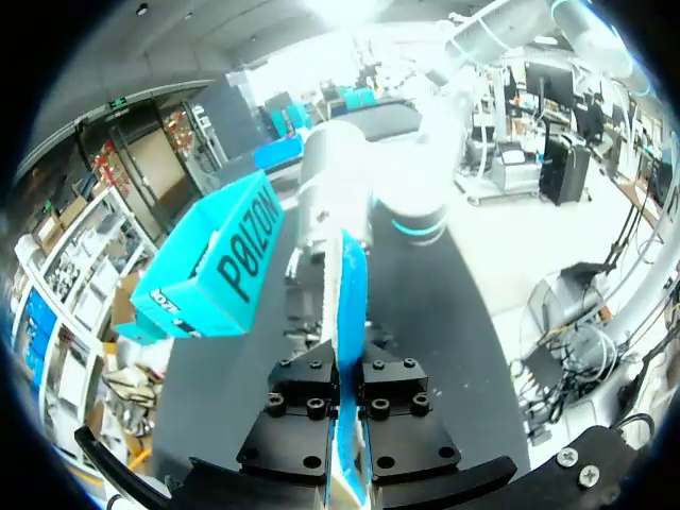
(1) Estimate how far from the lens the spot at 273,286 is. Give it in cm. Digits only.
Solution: 45.2
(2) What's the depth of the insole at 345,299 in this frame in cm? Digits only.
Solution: 9.9
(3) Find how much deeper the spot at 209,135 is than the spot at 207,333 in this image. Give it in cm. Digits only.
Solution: 224.2
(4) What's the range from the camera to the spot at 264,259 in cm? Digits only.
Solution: 48.9
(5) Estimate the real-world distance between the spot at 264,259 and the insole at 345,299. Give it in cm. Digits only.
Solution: 43.7
